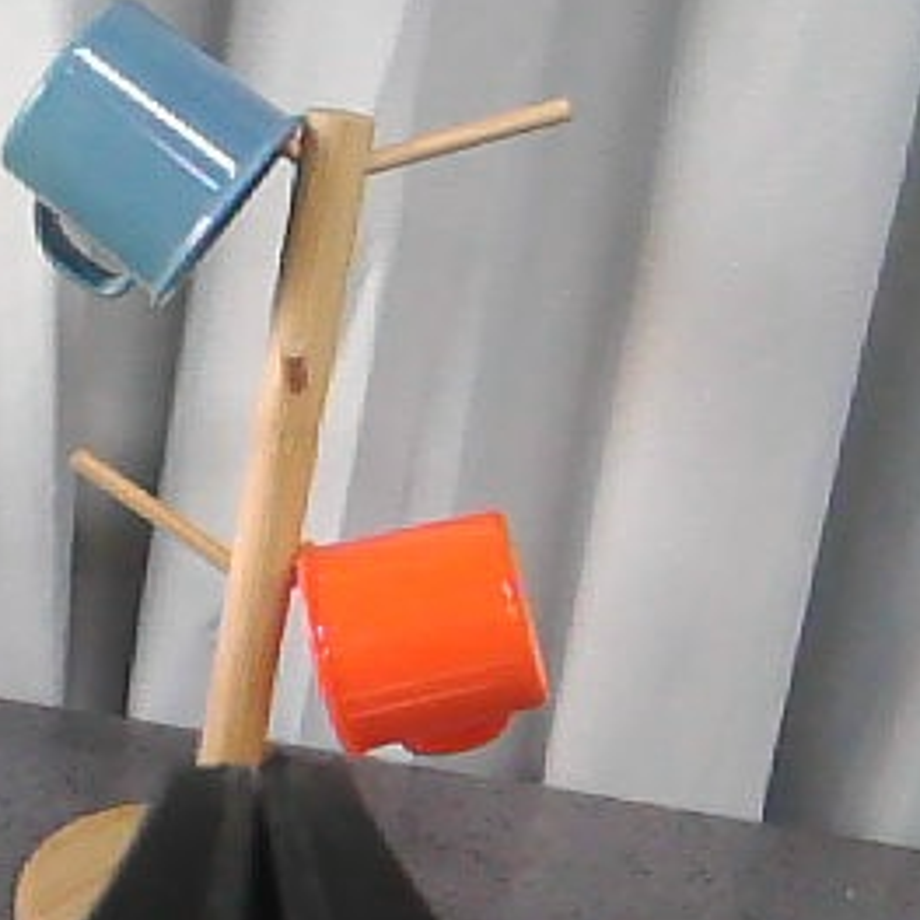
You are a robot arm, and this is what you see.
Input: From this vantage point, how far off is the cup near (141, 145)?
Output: 0.500 metres or so.
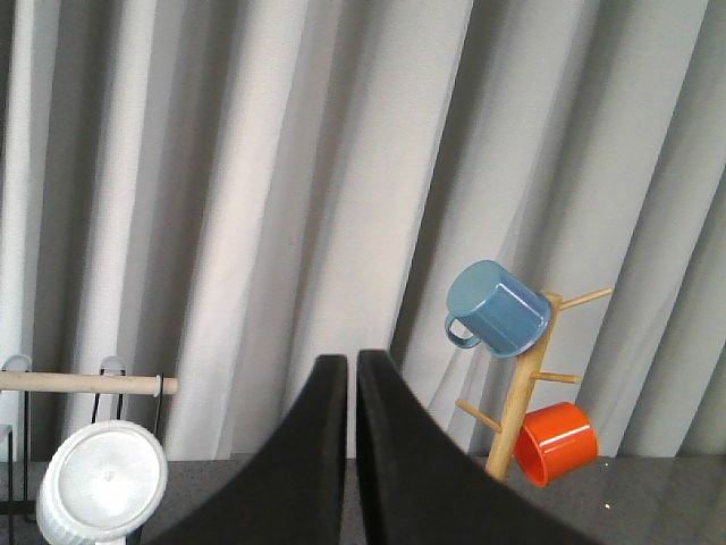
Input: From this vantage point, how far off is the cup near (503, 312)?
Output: 0.491 metres or so.
